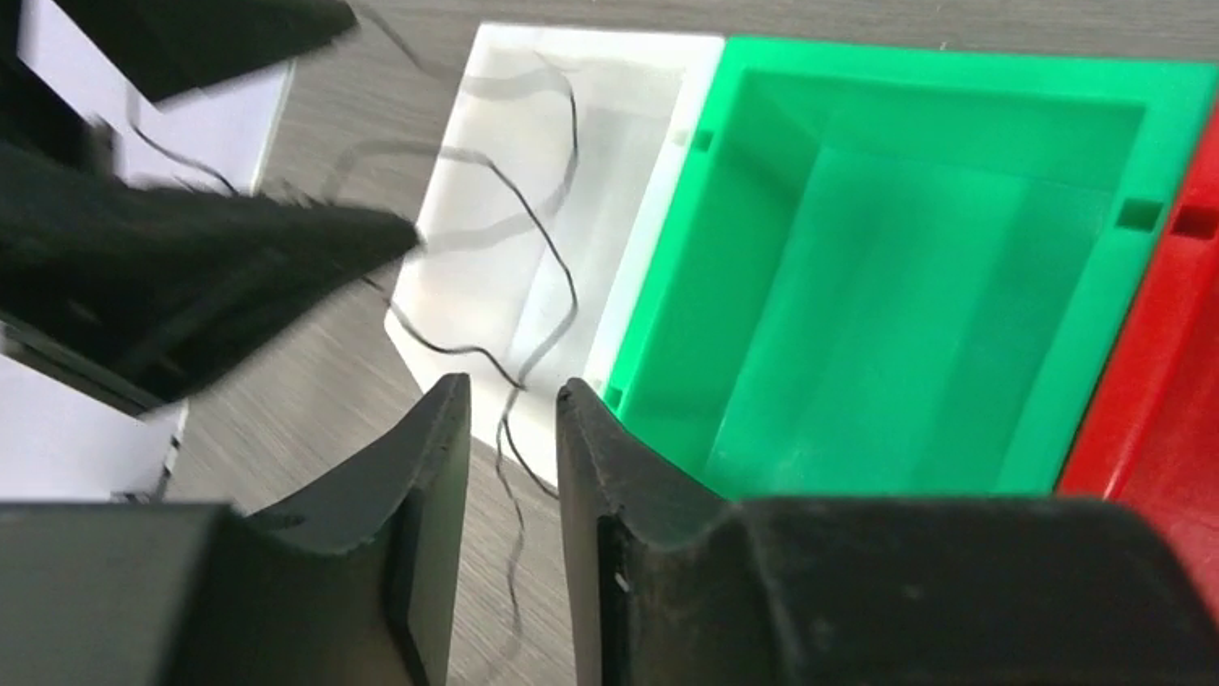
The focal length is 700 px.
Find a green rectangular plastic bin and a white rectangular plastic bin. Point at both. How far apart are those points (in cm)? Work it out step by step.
Green rectangular plastic bin: at (924, 192), depth ≈ 25.2 cm
White rectangular plastic bin: at (482, 295), depth ≈ 33.8 cm
Difference across the image ≈ 16.9 cm
Depth difference = 33.8 - 25.2 = 8.6 cm
Straight-line distance = sqrt(difference across the image^2 + depth difference^2) = sqrt(16.9^2 + 8.6^2) = 19.0 cm
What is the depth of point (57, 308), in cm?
14.4
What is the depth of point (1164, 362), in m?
0.15
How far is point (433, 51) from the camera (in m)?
0.45
